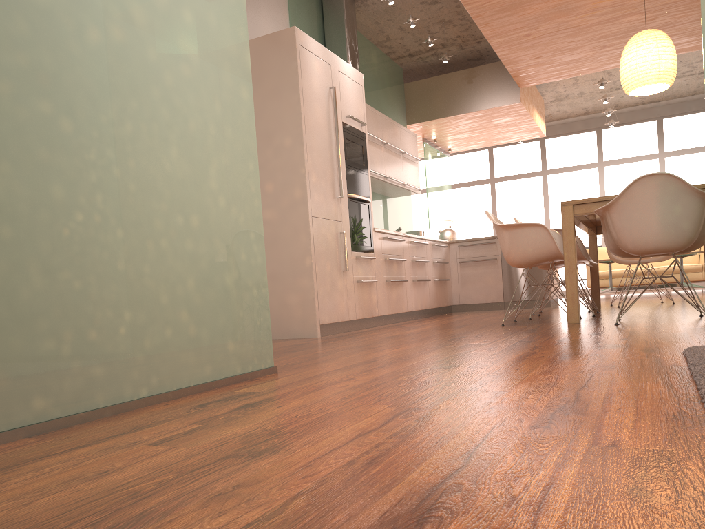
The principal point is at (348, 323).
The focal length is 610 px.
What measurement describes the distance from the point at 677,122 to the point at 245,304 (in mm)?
11182

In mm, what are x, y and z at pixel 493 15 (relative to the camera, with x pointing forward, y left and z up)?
(5636, -1349, 2856)

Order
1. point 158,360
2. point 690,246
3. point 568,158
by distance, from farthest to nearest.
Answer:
point 568,158 > point 690,246 > point 158,360

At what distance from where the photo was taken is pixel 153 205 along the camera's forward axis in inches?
74.1

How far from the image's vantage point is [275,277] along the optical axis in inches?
183

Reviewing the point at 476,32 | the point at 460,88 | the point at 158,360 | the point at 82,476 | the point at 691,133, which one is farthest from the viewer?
the point at 691,133

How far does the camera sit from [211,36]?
7.13 feet

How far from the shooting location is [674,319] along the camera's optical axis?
12.3 feet

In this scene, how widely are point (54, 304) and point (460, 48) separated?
7.57 meters

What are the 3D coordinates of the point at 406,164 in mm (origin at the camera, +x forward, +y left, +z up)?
(7303, -704, 1913)

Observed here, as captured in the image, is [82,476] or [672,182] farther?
[672,182]

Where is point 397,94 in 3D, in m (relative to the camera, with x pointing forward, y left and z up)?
(8.22, -0.67, 3.09)

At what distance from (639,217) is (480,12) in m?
3.03

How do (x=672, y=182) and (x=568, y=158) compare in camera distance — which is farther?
(x=568, y=158)

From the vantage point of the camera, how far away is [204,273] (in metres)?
2.08

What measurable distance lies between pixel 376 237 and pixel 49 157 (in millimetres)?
4159

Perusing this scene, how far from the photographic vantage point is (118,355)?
1730 millimetres

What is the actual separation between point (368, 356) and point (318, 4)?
16.0 ft

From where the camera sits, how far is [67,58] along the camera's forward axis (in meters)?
1.62

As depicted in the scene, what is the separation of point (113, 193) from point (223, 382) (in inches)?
29.0

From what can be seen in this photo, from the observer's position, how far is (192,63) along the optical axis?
2.07 metres

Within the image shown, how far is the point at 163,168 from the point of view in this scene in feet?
6.33

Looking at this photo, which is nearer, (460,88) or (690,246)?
(690,246)
